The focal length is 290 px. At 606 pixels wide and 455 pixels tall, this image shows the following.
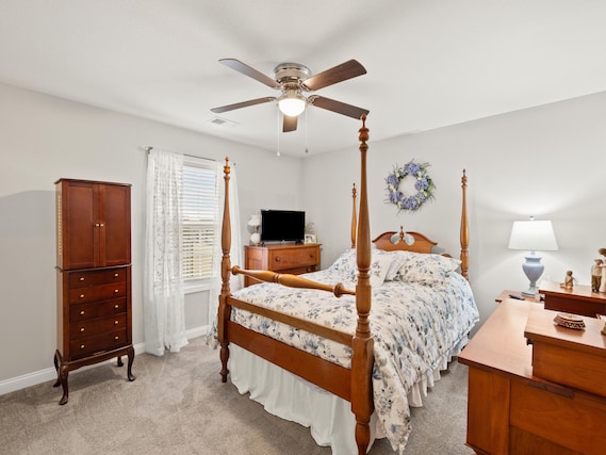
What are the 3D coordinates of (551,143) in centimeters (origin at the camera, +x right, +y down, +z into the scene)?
(249, -84, 286)

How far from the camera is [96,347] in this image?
250cm

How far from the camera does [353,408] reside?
1629mm

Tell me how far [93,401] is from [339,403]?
203 cm

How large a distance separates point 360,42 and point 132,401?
3.20m

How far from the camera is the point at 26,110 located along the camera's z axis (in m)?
2.62

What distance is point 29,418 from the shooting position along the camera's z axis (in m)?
2.17

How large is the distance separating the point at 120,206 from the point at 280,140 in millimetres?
2208

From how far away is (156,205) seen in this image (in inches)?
131

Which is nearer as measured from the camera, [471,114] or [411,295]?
[411,295]

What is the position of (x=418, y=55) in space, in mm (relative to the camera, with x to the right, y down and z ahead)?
(815, -1216, 2034)

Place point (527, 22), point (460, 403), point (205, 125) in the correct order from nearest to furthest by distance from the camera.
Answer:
1. point (527, 22)
2. point (460, 403)
3. point (205, 125)

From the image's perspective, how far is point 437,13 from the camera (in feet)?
5.33

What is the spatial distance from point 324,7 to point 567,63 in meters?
1.95

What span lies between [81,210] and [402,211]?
355cm

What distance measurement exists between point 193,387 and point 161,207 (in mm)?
1962

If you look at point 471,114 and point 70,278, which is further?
point 471,114

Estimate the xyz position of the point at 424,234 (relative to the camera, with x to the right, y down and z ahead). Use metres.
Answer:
(1.58, 0.10, 3.73)

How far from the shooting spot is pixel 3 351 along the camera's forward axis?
8.25 ft

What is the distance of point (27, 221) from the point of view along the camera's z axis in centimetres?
263

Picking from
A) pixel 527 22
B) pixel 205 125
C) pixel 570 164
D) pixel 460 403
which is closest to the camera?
pixel 527 22

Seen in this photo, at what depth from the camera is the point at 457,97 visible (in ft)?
8.90
